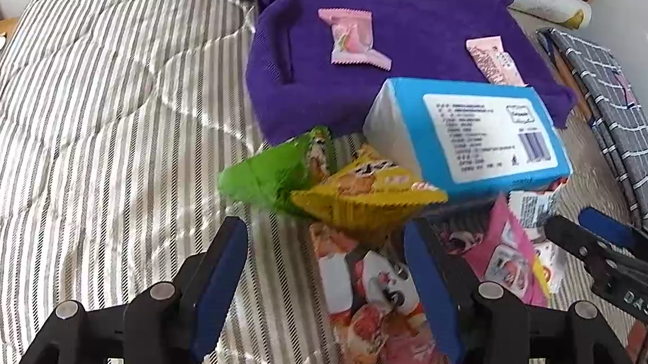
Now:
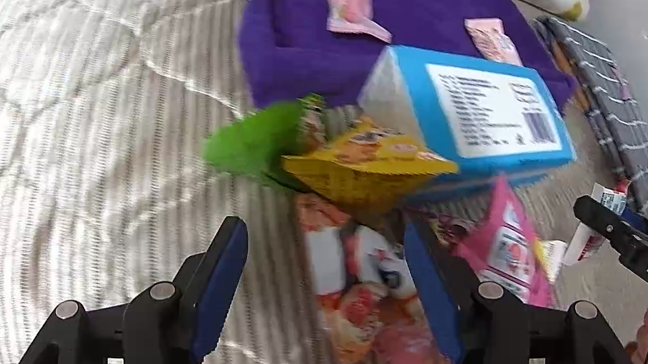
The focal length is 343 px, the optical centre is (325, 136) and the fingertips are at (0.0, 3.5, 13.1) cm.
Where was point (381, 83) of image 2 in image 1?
[380, 115]
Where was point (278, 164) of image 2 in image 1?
[287, 196]
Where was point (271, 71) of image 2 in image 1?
[278, 106]
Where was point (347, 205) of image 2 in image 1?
[352, 233]
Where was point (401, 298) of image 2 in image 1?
[405, 313]
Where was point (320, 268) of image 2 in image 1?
[331, 290]
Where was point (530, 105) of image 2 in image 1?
[525, 125]
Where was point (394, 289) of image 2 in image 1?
[398, 306]
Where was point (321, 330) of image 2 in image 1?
[332, 344]
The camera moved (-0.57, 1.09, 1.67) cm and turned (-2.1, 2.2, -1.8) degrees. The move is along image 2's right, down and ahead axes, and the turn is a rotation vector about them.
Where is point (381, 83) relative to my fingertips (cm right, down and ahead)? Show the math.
In image 1: (380, 115)
Lens distortion: small
With the camera's turn undone = (380, 115) rotated by (2.1, -2.2, 1.8) degrees = (368, 104)
Disparity in y = 104 - 83 = 21 px
Pixels from centre = 104 - 136 = -32 px
Depth = (focal length * move down - pixels from centre * move ahead) / disparity = (343 * 1.09 - (-32) * 1.67) / 21 = (373.87 - (-53.44)) / 21 = 427.31 / 21 = 20.3 cm
Right of the camera = (x - centre x) * depth / focal length = (381 - 325) * 20.3 / 343 = 3.3 cm
Down from the camera = (y - centre y) * depth / focal length = (83 - 136) * 20.3 / 343 = -3.1 cm
Offset = (right, down, depth) - fingertips = (3.3, -3.1, 20.3) - (0.0, 3.5, 13.1) = (3.3, -6.6, 7.2) cm
Between the fingers? no
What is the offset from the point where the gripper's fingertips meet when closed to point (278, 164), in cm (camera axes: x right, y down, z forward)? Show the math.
In image 1: (287, 196)
Lens distortion: too large to triangulate
Depth ~ 15.3 cm
Right of the camera = (x - centre x) * depth / focal length = (278 - 325) * 15.3 / 343 = -2.1 cm
Down from the camera = (y - centre y) * depth / focal length = (164 - 136) * 15.3 / 343 = 1.2 cm
Offset = (right, down, depth) - fingertips = (-2.1, 1.2, 15.3) - (0.0, 3.5, 13.1) = (-2.1, -2.3, 2.2) cm
Between the fingers? no
